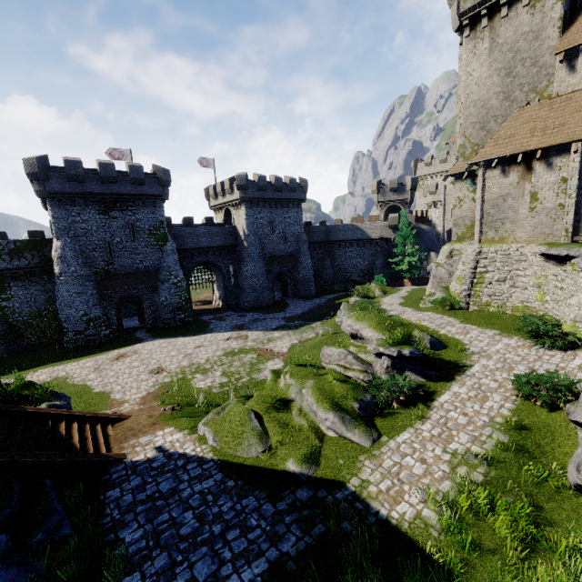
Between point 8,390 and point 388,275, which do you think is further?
point 388,275

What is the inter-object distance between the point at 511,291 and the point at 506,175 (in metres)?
7.66

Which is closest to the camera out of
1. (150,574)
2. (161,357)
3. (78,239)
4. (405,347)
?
(150,574)

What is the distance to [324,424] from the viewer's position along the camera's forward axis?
976 centimetres

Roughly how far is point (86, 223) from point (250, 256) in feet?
59.0

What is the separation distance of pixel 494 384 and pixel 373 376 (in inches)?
180

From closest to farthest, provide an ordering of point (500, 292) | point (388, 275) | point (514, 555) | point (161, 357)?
point (514, 555)
point (500, 292)
point (161, 357)
point (388, 275)

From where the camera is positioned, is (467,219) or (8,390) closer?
(8,390)

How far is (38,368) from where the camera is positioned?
73.7 ft

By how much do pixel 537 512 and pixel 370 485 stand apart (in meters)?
3.86

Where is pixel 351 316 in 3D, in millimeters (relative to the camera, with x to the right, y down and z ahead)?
(3906, 1615, 18797)

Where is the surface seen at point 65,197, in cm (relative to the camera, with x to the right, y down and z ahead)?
(-2066, -852, 2661)

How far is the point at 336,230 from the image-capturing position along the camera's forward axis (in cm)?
4769

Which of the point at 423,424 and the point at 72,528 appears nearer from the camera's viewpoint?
the point at 72,528

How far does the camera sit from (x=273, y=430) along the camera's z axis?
10.1m

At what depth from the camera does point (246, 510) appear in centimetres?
743

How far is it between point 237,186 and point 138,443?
3226 centimetres

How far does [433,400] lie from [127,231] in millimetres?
30947

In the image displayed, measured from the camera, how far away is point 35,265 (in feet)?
91.2

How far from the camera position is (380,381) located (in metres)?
11.5

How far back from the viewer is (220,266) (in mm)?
39969

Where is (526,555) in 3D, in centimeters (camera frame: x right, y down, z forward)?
(489, 550, 605)

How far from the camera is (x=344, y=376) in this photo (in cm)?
1267
